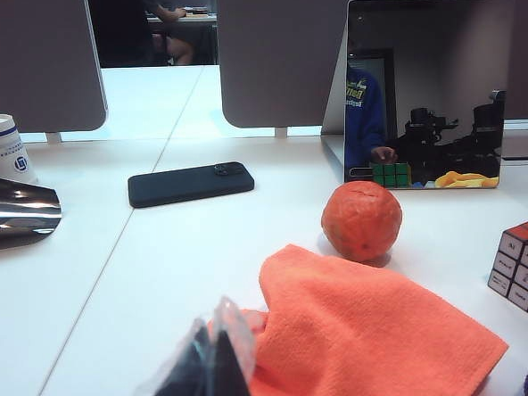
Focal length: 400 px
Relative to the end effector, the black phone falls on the left.
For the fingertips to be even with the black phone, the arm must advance 399 mm.
